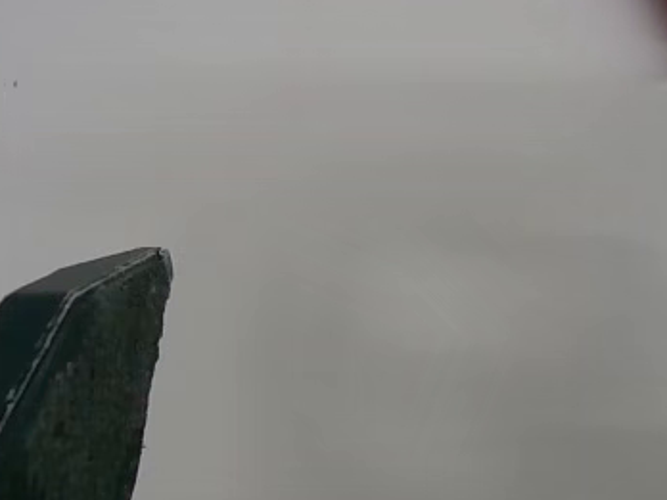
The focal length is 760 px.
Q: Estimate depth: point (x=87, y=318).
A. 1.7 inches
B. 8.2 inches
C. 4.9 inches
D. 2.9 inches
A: D
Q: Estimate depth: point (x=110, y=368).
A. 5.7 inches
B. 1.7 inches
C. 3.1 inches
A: C
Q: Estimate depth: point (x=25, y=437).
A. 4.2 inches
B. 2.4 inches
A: B
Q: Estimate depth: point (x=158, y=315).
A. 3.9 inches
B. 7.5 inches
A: A
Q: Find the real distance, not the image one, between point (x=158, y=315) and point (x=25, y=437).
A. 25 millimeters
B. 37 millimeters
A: B
